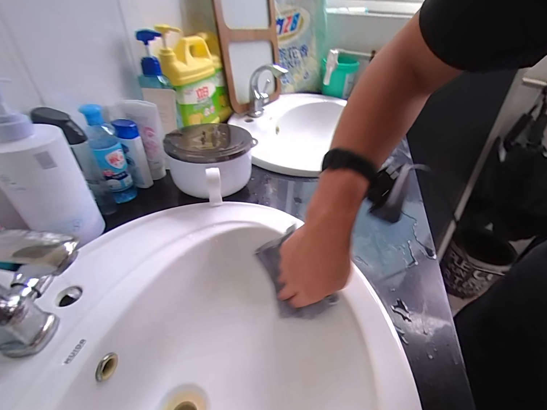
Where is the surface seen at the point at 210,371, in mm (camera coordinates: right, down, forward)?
(-90, 240, 386)

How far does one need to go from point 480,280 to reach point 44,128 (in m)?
1.461

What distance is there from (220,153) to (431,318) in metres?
0.380

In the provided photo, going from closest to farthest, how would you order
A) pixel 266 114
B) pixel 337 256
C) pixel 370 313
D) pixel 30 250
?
pixel 30 250 → pixel 337 256 → pixel 370 313 → pixel 266 114

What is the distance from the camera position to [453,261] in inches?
45.47

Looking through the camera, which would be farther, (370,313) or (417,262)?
(417,262)

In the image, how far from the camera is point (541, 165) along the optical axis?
0.814 meters

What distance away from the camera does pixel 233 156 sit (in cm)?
44.6

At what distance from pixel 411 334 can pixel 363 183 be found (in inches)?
7.65

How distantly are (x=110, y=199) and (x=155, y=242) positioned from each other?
0.148 metres

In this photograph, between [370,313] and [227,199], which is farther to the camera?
[227,199]

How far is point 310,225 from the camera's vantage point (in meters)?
0.301

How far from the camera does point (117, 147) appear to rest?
1.437 ft

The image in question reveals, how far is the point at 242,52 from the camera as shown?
0.777 m

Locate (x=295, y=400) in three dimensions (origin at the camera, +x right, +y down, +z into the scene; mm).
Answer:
(29, 257, 351)

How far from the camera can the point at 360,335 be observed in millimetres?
325

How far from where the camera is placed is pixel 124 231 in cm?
40.2

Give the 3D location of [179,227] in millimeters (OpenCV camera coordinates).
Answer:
(-150, 36, 426)

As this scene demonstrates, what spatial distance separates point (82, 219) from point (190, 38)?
0.439 m

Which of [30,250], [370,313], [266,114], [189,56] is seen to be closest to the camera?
[30,250]

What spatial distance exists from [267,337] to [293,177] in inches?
12.43

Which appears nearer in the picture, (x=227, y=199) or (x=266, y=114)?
(x=227, y=199)

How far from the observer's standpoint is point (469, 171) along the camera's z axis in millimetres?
997
